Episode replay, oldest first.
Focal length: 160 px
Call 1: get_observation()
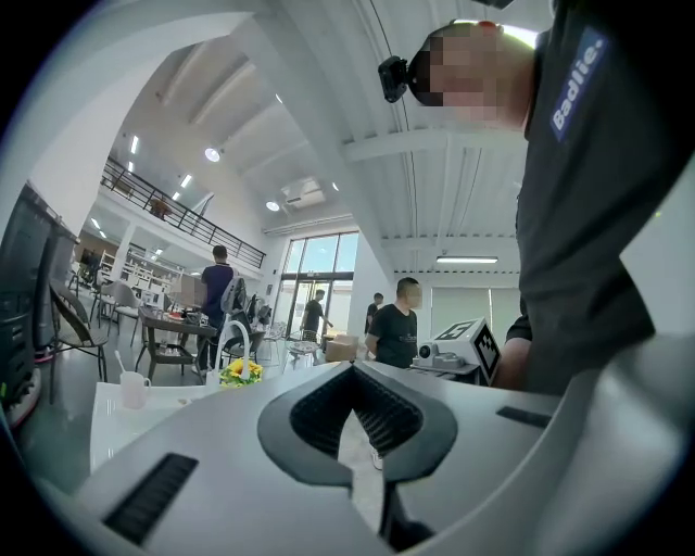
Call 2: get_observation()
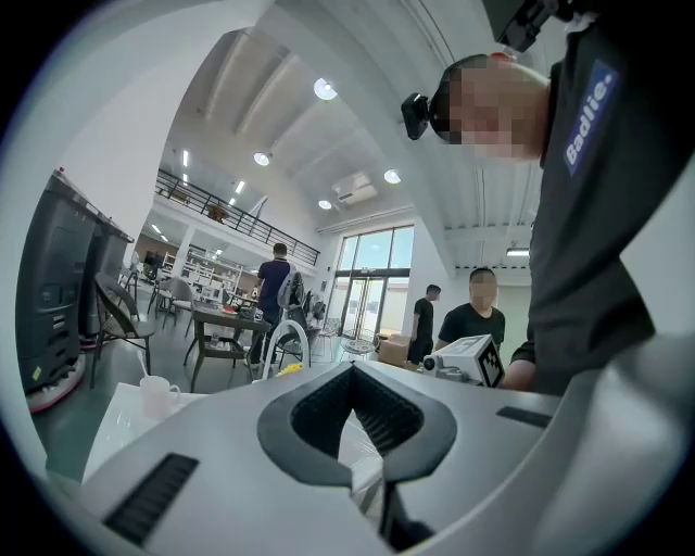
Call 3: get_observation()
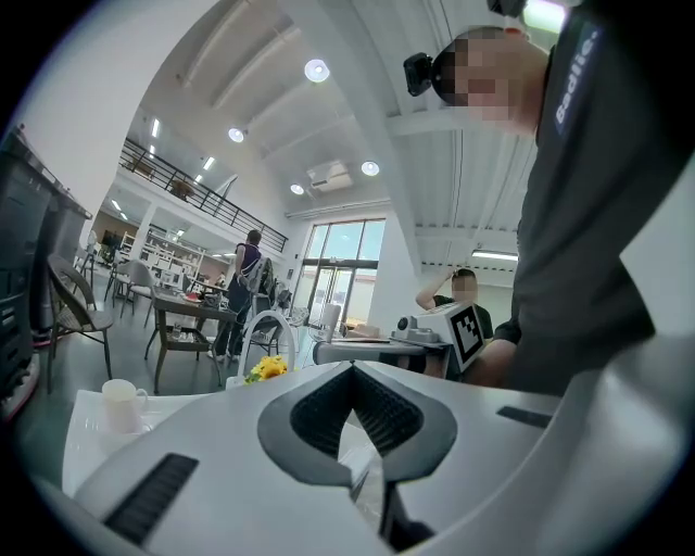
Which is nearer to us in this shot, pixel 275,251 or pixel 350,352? pixel 350,352
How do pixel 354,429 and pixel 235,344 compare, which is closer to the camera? pixel 354,429
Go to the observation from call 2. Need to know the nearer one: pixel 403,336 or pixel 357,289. pixel 403,336
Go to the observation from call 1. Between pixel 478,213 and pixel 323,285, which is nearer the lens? pixel 478,213
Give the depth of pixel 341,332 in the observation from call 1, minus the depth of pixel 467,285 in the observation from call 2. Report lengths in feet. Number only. 5.1
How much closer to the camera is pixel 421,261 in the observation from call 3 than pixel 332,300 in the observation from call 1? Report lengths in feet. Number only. 5.0
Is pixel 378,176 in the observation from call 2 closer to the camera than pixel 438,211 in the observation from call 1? No.
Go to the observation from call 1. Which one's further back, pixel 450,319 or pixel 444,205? pixel 450,319
